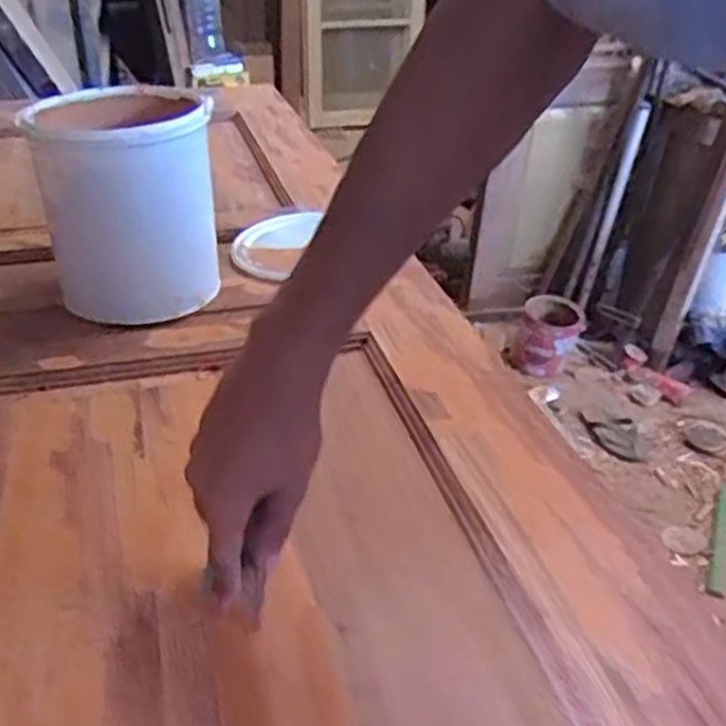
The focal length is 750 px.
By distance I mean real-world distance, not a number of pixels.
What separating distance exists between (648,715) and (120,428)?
0.445m

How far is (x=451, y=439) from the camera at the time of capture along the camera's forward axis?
24.44 inches

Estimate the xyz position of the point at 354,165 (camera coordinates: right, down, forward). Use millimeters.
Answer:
(-7, -99, 416)

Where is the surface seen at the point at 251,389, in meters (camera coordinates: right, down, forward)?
(-0.063, 0.016, 0.409)

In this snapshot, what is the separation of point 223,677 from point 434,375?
0.365 meters

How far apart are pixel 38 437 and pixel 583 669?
45.4cm

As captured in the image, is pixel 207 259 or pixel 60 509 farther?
pixel 207 259

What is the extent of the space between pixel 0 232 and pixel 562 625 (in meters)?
0.889

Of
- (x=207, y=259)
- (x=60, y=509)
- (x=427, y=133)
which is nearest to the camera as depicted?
(x=427, y=133)

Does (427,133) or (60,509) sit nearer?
(427,133)

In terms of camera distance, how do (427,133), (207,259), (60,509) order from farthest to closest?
(207,259) > (60,509) > (427,133)

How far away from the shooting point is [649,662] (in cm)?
43.1

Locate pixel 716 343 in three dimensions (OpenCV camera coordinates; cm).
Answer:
(107.7, -3.0, 252.3)

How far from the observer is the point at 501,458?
608 mm

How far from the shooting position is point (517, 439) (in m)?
0.636

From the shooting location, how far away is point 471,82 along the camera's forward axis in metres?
0.407

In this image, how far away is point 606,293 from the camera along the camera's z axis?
2619 millimetres

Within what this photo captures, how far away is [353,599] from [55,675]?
19.0 centimetres

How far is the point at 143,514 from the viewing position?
53.2 cm

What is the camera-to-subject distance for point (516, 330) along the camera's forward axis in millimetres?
2648

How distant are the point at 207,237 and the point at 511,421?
0.388 metres

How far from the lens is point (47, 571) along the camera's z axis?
0.472 metres
